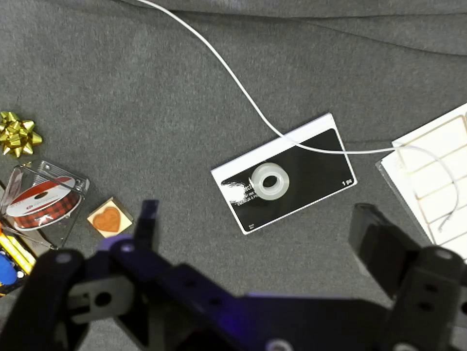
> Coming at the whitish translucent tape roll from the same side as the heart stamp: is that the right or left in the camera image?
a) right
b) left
b)
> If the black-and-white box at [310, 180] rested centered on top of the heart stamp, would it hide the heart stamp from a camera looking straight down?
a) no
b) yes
b)
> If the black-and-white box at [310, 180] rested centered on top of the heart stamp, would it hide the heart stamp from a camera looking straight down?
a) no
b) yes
b)
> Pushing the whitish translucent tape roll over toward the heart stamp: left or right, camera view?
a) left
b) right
a)
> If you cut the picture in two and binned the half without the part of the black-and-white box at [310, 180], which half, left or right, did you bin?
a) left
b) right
a)
